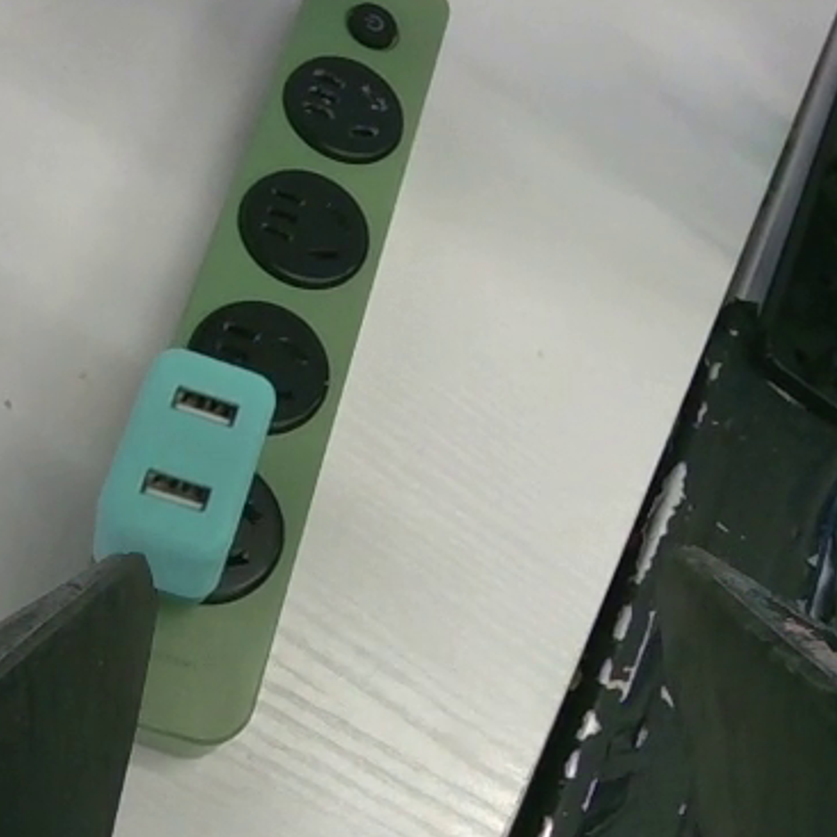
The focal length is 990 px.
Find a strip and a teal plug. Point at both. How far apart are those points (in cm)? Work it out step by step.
Strip: at (322, 240), depth ≈ 26.9 cm
Teal plug: at (179, 480), depth ≈ 18.5 cm
Offset in the image plane ≈ 6.5 cm
Depth offset = 26.9 - 18.5 = 8.4 cm
Distance = √(offset in the image plane² + depth offset²) = √(6.5² + 8.4²) = 10.6 cm
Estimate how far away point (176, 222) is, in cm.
29.0
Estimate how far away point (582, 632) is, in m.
0.293
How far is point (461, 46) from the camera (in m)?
0.356
